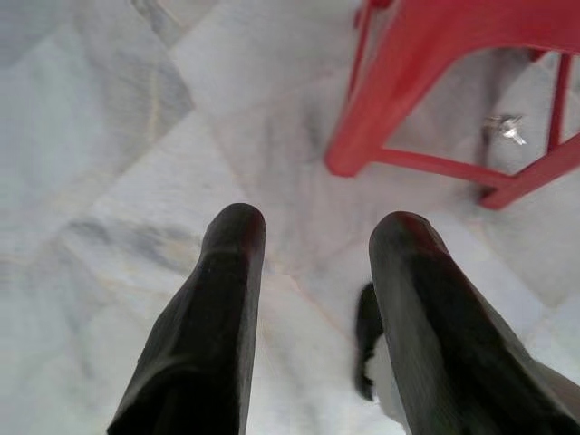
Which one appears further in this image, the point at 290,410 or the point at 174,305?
the point at 290,410

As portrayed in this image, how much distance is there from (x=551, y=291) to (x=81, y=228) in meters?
0.84

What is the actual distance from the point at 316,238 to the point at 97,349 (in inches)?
16.84

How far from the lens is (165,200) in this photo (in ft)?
2.17

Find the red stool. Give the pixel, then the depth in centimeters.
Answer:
(399, 82), 35.7 centimeters

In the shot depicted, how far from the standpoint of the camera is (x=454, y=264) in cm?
7.7

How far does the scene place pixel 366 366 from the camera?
0.61 metres

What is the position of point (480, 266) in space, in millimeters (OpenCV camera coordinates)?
(331, 88, 642)

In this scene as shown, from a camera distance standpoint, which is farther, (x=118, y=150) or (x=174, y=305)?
(x=118, y=150)

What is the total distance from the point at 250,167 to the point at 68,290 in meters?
0.39

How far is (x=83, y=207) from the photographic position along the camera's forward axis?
0.67 m

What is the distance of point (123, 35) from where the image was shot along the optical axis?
2.344 ft

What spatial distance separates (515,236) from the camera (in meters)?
0.65

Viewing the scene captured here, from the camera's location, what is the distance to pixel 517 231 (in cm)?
65.0

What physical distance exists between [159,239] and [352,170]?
35.8 cm

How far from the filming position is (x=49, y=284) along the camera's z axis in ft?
2.15

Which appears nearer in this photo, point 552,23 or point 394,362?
point 394,362

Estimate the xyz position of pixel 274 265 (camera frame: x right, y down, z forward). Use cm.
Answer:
(-3.0, 8.4, 64.7)
